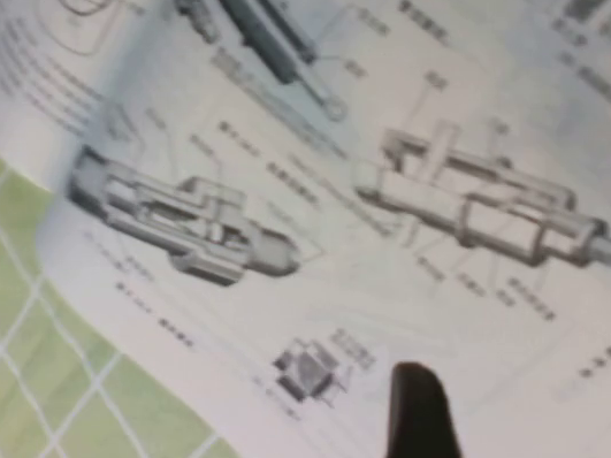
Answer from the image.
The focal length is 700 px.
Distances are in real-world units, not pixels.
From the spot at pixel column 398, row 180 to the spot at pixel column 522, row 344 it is 0.049 meters.
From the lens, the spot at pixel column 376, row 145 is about 0.169 meters away.
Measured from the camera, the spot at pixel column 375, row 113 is 0.166 meters away.
